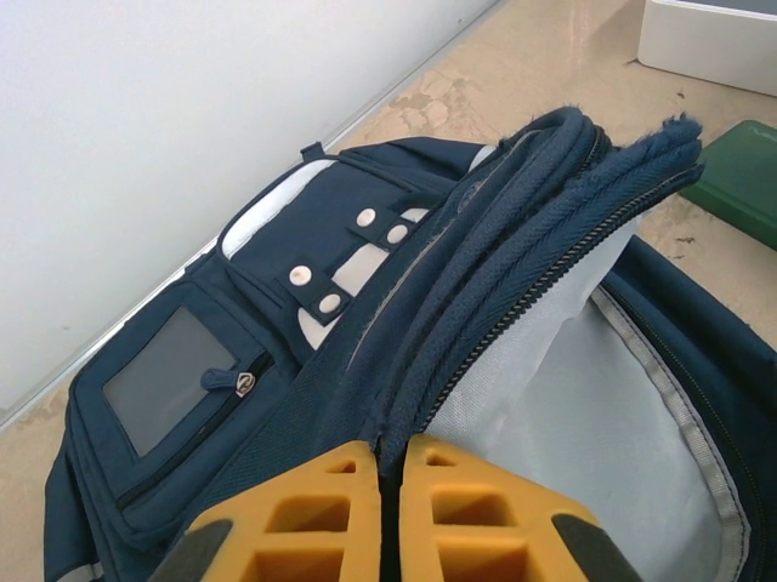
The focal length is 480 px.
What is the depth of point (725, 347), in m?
0.219
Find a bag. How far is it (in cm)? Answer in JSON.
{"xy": [573, 352], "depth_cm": 24.8}
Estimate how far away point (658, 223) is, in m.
0.345
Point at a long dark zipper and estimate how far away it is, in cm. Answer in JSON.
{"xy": [247, 378], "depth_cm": 28.0}
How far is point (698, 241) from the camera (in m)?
0.328
